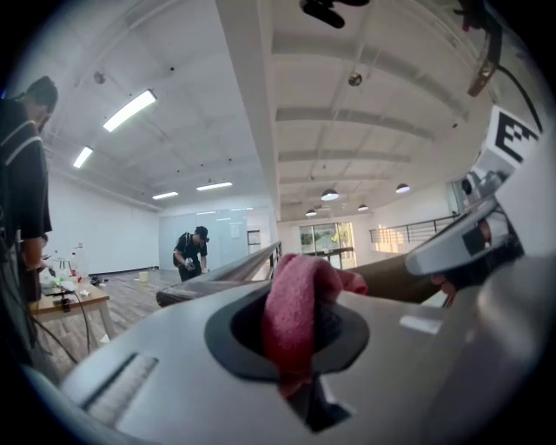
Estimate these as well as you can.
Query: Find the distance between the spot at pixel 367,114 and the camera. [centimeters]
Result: Around 239 cm
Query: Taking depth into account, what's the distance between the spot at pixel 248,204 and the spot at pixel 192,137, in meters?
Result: Around 2.99 m
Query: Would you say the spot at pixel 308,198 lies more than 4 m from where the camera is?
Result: Yes
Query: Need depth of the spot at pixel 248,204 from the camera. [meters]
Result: Around 5.03 m
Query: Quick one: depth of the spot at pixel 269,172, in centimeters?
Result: Around 202 cm
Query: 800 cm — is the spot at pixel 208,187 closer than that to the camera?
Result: Yes
